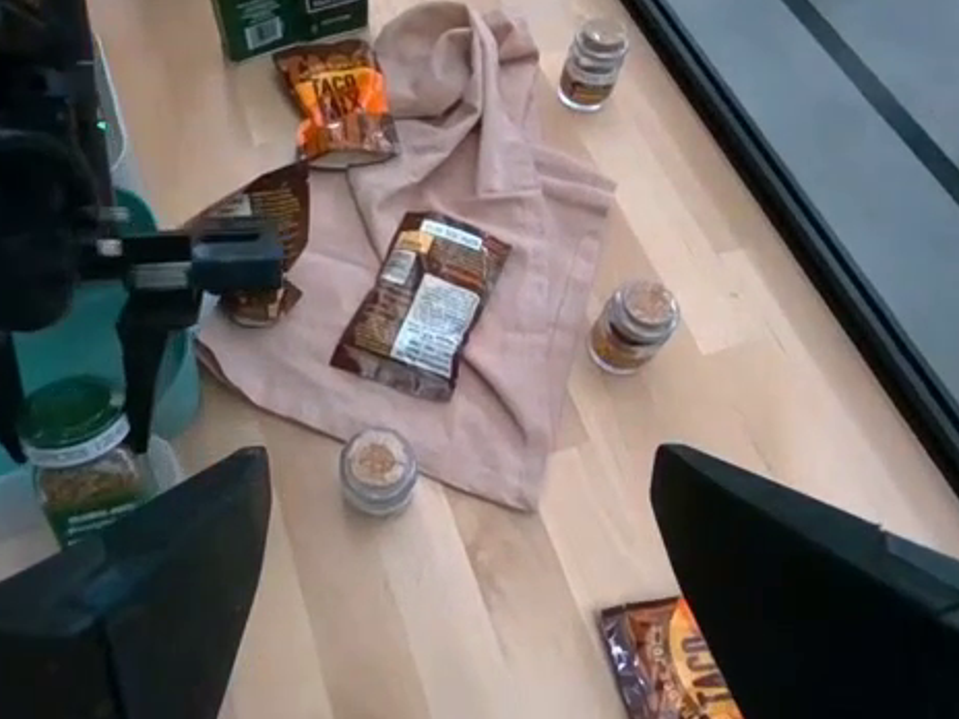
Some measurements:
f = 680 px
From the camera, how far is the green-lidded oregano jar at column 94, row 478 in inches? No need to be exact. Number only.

11

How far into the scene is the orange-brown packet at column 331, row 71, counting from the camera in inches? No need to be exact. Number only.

20

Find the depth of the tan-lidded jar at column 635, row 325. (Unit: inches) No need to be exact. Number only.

15

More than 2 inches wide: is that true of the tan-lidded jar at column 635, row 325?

no

